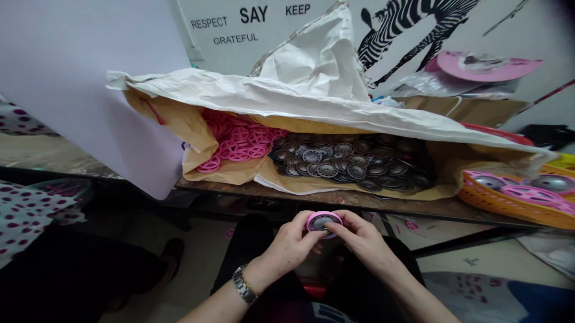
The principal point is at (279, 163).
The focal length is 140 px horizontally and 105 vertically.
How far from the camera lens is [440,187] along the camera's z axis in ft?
1.164

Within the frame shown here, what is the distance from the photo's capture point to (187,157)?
40.5 centimetres

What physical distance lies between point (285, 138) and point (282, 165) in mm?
155

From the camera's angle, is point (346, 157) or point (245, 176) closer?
point (245, 176)

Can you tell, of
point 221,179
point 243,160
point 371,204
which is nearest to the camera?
point 371,204

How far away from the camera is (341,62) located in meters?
0.540

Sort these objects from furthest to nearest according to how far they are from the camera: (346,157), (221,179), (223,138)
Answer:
(223,138) > (346,157) > (221,179)

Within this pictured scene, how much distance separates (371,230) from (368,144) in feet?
1.126

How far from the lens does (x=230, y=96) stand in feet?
0.824

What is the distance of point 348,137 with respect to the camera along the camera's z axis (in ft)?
1.522

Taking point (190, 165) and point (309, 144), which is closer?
point (190, 165)

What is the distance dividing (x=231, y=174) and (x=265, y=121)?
216mm

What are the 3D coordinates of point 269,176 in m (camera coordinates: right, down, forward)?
(-0.025, 0.043, 0.364)

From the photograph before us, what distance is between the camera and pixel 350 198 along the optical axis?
350 mm

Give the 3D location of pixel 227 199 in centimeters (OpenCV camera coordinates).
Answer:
(-37.9, 35.4, 104.7)

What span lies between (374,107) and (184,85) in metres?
0.331

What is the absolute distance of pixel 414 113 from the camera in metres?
0.254

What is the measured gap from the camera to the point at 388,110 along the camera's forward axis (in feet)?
0.755

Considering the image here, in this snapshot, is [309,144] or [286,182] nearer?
[286,182]

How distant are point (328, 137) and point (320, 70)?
356 mm

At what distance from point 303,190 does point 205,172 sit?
0.300 meters

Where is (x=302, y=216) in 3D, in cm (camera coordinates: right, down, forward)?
(4.3, 12.7, 25.7)

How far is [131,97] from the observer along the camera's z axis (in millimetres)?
278
